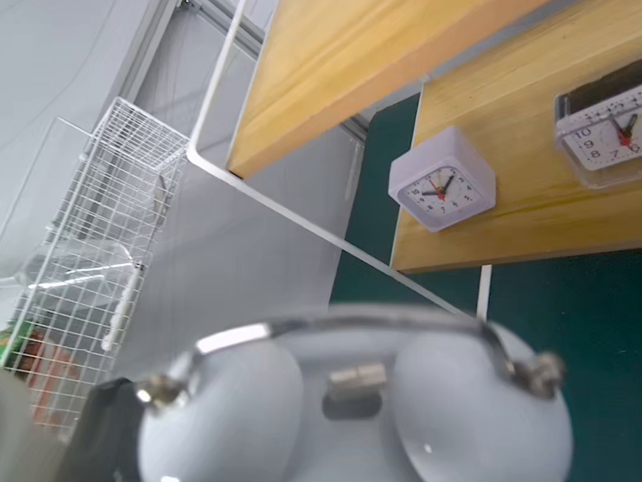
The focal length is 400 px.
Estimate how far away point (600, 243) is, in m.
0.241
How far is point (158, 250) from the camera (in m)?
0.579
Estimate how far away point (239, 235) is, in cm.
65.2
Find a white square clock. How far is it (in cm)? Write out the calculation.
Position in the image: (442, 181)
Edge pixels: (419, 144), (462, 220)
Size in pixels = sqrt((462 - 419)^2 + (220 - 144)^2) = 87 px
Actual size: about 6.4 cm
Depth = focal length * actual size / size in pixels = 400 * 6.4 / 87 = 29.4 cm
